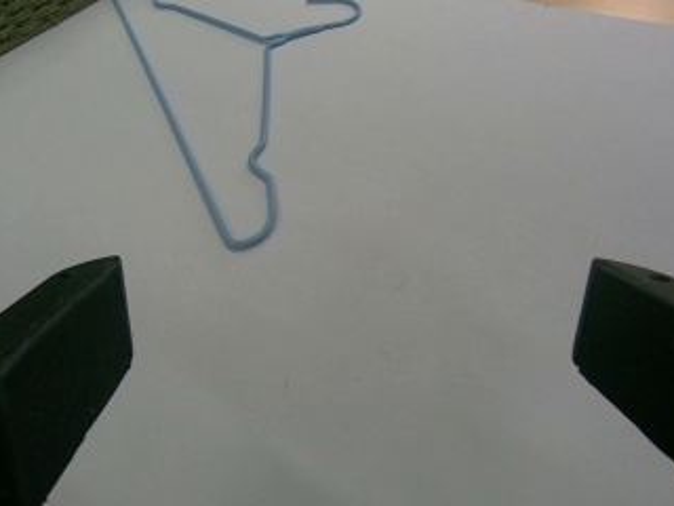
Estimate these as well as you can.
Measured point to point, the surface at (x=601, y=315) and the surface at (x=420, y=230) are 17.4 centimetres apart.
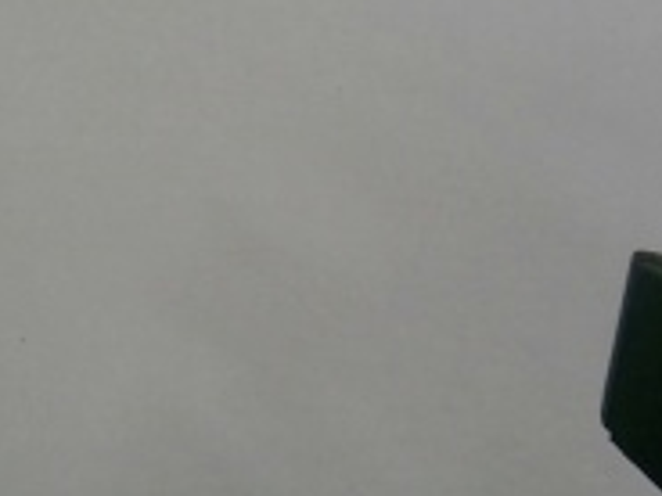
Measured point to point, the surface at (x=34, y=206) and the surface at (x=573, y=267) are 17.0 centimetres apart.
